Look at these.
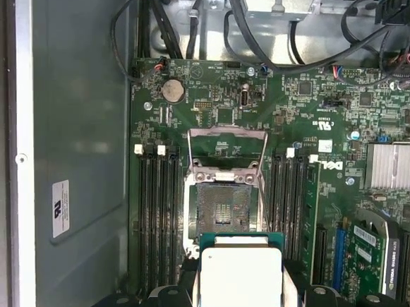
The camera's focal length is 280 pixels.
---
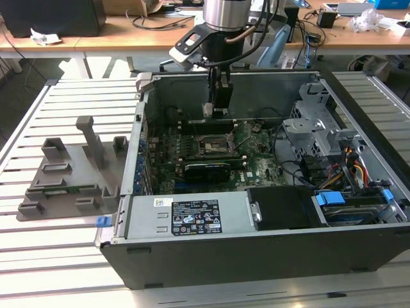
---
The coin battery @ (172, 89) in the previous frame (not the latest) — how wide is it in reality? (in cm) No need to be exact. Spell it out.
Two centimetres
